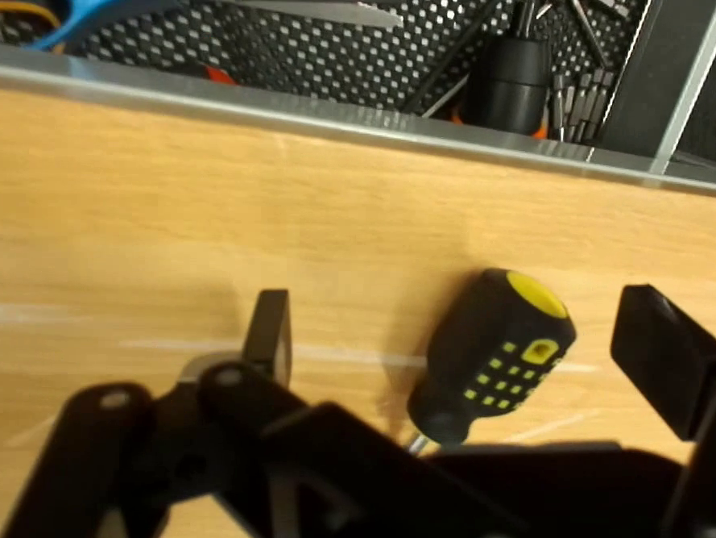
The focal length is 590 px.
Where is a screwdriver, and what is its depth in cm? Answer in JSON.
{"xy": [485, 363], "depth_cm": 18.6}
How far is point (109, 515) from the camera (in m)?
0.084
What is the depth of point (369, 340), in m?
0.196
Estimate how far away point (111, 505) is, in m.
0.085
